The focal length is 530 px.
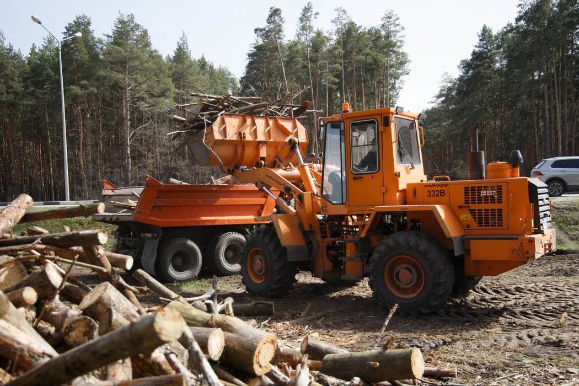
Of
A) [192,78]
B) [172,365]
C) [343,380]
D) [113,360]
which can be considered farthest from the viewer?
[192,78]

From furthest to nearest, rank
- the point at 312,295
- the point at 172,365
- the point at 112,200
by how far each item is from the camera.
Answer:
the point at 112,200 > the point at 312,295 > the point at 172,365

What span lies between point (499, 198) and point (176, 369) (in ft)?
17.2

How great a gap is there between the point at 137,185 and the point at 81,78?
313 inches

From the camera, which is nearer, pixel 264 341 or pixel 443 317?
pixel 264 341

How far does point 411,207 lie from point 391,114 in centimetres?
149

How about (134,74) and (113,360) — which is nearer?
(113,360)

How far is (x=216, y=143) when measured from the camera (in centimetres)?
1026

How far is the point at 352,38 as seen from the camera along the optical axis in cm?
3791

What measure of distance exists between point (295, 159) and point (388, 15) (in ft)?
100

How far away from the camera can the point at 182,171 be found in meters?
35.3

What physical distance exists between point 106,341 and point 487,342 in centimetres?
475

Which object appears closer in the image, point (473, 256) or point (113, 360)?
point (113, 360)

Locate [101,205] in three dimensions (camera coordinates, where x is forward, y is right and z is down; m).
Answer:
(5.46, -1.94, 0.13)

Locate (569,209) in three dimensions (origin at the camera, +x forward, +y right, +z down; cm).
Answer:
(1466, 774, 46)

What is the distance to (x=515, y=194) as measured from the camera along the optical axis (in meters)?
7.11

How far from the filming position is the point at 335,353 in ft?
15.8

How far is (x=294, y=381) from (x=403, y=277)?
379 cm

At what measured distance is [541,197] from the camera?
740cm

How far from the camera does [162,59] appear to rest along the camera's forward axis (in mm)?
40625

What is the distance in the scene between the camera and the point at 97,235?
4812mm

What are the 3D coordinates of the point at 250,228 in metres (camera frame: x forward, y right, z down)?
(12.07, -0.90, 0.81)

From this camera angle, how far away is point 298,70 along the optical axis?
36.3m
